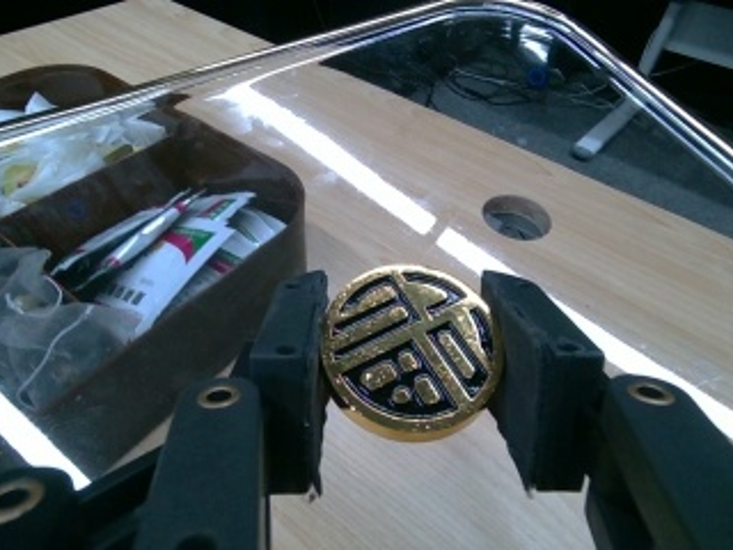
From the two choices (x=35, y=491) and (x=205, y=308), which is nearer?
(x=35, y=491)

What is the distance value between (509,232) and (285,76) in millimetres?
280

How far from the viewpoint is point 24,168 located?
28.7 cm

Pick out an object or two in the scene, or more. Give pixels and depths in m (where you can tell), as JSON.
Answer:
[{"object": "lid", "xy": [585, 173]}, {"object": "box", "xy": [221, 285], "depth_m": 0.226}]

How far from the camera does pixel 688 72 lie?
176.4 centimetres

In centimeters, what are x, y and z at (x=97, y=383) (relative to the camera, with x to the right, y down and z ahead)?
(-10.5, 4.2, 19.2)

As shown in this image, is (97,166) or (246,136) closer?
(97,166)

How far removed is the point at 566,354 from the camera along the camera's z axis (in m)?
0.071

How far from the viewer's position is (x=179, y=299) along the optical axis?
0.236 meters

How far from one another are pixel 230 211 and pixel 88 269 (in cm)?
7.7

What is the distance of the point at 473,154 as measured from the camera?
0.413m

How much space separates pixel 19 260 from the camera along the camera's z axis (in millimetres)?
229

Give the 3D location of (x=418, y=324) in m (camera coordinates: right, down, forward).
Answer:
(0.009, 0.009, 0.091)

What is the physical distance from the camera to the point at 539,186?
1.275 feet

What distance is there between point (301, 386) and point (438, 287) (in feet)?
0.117

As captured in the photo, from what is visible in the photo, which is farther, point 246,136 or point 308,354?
point 246,136

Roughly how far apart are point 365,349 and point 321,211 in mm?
273

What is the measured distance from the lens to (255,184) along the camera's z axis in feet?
0.999
